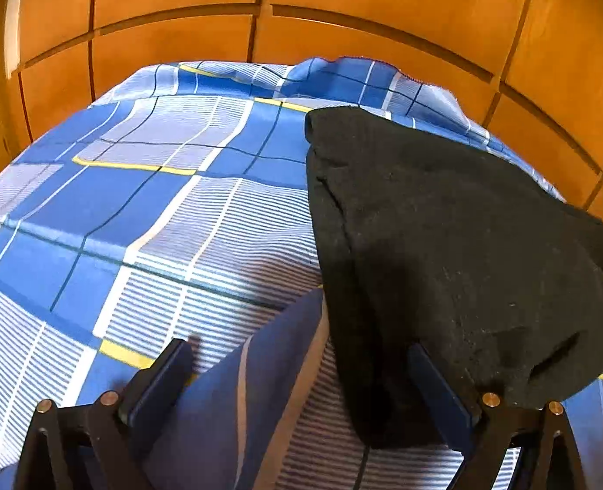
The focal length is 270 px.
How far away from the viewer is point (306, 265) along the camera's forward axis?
15.5 cm

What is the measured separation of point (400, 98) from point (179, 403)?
0.43 m

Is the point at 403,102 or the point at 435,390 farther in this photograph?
the point at 403,102

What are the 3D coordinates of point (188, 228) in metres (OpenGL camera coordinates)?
(-0.075, 0.011, -0.166)

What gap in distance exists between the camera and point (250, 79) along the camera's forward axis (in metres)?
0.35

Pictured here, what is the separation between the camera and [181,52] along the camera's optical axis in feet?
1.09

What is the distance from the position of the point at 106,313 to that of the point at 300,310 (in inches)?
4.03

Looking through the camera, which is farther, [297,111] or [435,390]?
[297,111]

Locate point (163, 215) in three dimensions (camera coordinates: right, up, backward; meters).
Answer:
(-0.098, 0.022, -0.172)

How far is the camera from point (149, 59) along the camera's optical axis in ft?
1.09

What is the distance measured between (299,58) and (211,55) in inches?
5.71

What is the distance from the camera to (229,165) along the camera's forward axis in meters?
0.23

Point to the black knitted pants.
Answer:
[454, 239]

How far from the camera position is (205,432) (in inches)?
3.14

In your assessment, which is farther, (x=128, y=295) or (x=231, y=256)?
(x=231, y=256)

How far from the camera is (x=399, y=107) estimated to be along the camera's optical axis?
1.157ft

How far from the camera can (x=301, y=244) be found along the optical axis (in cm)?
16.7

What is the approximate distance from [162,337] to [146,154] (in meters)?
0.21
